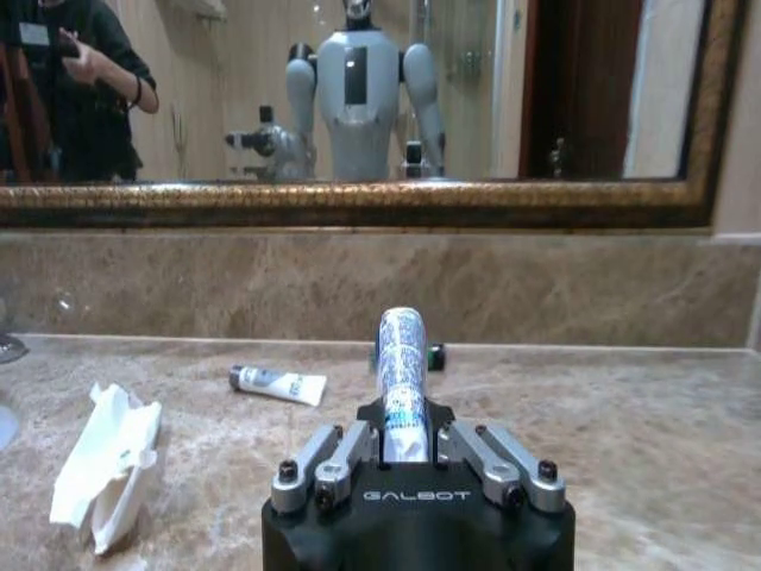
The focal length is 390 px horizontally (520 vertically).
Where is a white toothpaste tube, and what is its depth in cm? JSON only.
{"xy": [294, 387], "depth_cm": 45.0}
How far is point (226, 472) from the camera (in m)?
0.354
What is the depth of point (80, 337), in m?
0.602
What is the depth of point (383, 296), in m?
0.563
